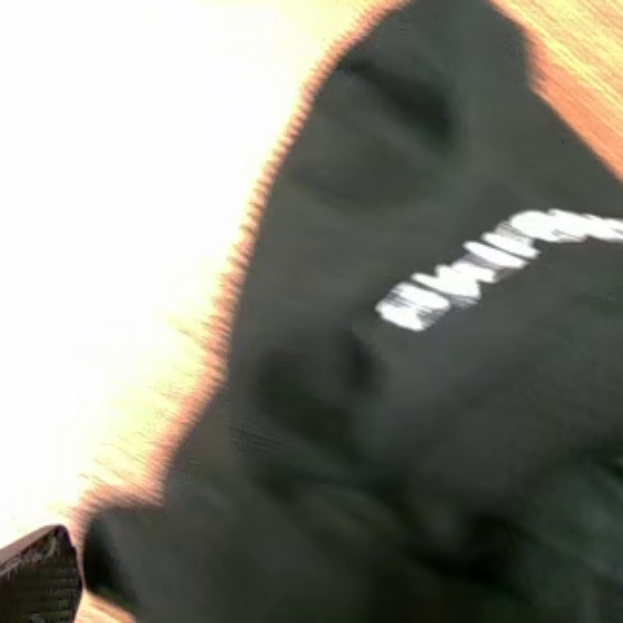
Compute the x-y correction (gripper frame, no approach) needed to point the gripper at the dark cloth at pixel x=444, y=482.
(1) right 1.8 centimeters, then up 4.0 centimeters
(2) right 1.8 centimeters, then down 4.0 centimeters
(2) right 1.8 centimeters, then down 4.0 centimeters

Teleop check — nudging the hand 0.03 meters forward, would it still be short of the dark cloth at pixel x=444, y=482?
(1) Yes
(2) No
(1) Yes

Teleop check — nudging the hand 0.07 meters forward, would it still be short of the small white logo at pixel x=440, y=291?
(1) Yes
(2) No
(1) Yes

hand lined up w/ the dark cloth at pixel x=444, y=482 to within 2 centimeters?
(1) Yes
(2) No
(2) No

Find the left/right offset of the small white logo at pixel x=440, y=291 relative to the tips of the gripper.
Right 1.6 centimeters

